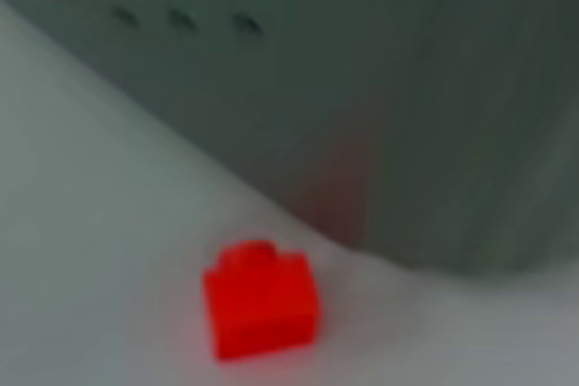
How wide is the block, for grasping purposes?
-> 1.6 centimetres.
